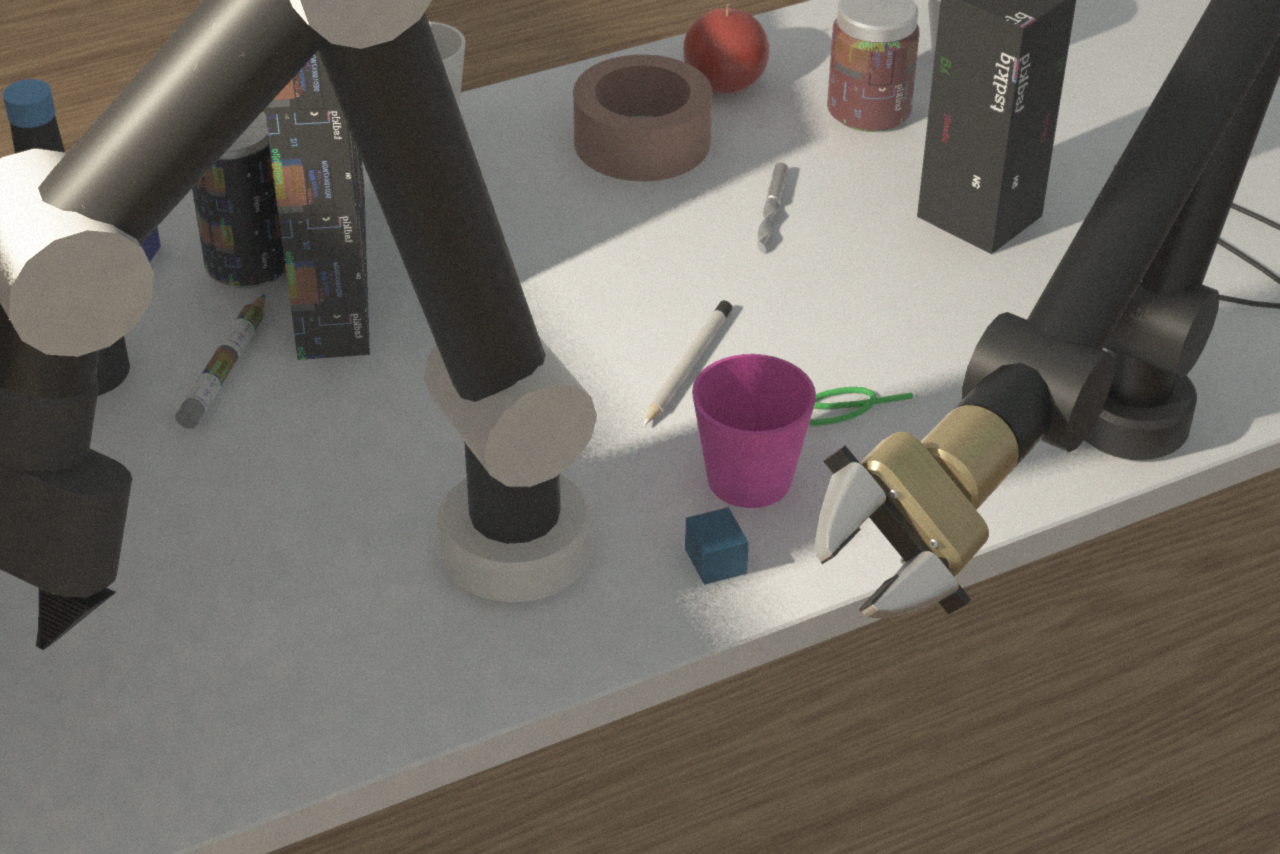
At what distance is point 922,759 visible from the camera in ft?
6.68

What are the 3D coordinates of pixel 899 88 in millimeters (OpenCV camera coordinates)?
(207, -271, 1724)

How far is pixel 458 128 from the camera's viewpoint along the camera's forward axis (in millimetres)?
1134

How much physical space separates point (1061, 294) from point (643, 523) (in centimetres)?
31.9

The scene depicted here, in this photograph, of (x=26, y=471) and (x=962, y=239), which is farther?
(x=962, y=239)

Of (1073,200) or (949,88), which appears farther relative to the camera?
(1073,200)

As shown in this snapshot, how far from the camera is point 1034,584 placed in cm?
220.9

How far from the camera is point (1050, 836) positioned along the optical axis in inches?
77.49

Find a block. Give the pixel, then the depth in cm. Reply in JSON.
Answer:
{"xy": [716, 545], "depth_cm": 135.3}

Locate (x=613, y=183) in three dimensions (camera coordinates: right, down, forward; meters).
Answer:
(-0.021, -0.191, 1.696)

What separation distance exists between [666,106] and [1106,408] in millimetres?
493

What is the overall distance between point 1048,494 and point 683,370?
0.27 m

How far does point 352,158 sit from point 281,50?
421 millimetres

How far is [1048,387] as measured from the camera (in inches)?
48.38

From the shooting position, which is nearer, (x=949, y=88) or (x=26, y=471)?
(x=26, y=471)

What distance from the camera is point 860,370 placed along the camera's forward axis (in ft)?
5.00

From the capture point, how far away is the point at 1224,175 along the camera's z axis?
136.8 cm

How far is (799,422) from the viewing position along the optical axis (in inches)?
53.89

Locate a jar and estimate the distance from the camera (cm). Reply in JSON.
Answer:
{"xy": [873, 63], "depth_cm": 170.2}
